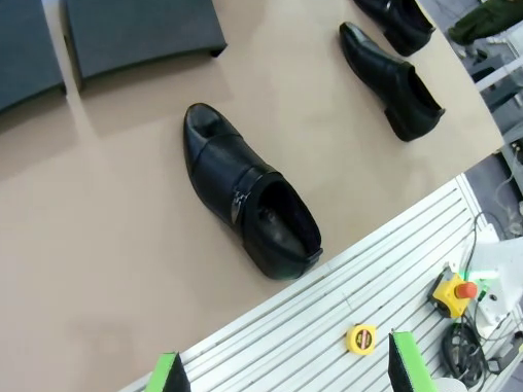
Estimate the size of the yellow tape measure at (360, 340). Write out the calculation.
Physical size ≈ 5.8 cm
Opposite edges: (360, 324), (360, 354)
Apparent size = 354 − 324 = 30 px
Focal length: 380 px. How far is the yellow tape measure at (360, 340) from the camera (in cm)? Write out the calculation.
Distance = focal length × physical size ÷ apparent size = 380 × 5.8 ÷ 30 = 73.5 cm
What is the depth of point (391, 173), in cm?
65.1
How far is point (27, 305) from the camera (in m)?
0.382
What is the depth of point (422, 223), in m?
0.849
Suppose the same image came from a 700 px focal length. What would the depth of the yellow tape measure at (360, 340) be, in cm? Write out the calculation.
Distance = focal length × physical size ÷ apparent size = 700 × 5.8 ÷ 30 = 135.3 cm
